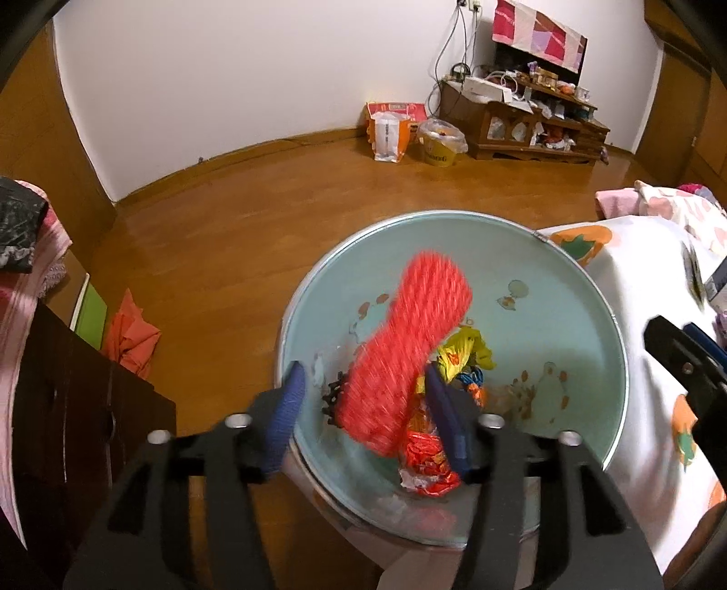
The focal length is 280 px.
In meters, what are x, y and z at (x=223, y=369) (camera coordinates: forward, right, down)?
(0.771, -0.432, 0.220)

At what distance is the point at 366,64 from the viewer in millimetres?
1235

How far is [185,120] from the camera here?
1.192 metres

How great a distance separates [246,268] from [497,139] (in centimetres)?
157.4

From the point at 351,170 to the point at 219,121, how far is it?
3.010ft

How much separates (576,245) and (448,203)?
3.495 feet

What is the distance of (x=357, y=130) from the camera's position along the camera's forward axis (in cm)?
159.5

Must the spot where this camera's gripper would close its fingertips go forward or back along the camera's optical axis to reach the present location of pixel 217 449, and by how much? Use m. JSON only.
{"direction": "back", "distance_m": 0.069}

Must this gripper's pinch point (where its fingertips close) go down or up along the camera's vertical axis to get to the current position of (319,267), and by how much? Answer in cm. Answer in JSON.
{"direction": "up", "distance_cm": 5.4}

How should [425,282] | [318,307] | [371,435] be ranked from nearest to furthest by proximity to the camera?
[371,435]
[425,282]
[318,307]

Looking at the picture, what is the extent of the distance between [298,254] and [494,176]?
116.0 centimetres

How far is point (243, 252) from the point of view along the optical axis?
1056 millimetres

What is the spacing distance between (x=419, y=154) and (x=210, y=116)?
4.261 ft

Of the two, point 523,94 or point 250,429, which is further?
point 523,94

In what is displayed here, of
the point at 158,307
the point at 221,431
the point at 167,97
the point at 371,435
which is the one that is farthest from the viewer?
the point at 167,97

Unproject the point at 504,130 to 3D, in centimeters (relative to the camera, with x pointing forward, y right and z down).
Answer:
(131.6, 85.2, -102.1)

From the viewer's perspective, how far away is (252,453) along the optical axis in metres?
0.067

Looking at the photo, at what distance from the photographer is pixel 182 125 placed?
1.206 m

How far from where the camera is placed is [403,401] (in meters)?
0.117

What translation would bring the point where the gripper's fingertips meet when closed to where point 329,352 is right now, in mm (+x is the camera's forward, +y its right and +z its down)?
(78, -26, 6)

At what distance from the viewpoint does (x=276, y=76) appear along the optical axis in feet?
3.871

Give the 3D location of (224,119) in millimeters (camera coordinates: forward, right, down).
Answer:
(1293, -849, -1092)

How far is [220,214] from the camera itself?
1.216 metres

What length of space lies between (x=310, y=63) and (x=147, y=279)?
4.717ft

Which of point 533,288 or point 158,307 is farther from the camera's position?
point 158,307

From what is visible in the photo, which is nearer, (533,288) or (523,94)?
(533,288)

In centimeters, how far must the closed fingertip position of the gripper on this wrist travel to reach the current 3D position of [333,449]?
6.8
